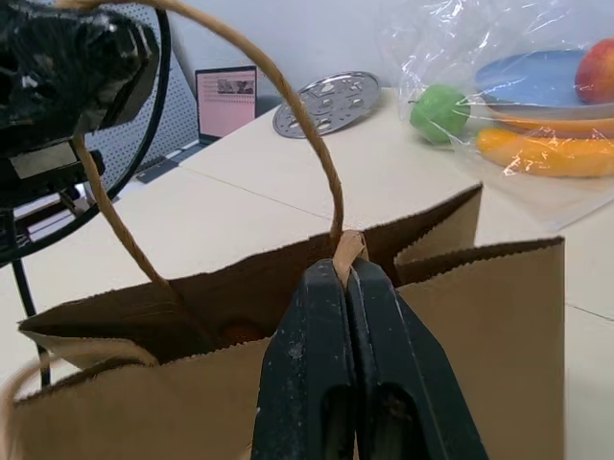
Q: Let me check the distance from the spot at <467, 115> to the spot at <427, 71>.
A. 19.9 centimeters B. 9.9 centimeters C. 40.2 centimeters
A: B
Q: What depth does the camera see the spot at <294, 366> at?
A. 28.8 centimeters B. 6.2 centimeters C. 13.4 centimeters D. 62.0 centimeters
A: B
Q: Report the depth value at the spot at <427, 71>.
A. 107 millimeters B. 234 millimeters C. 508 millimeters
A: C
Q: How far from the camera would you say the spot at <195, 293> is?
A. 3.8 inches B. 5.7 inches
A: B
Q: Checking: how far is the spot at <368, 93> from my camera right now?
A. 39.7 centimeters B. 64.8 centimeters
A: B
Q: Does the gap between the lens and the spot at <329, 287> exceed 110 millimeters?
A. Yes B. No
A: B
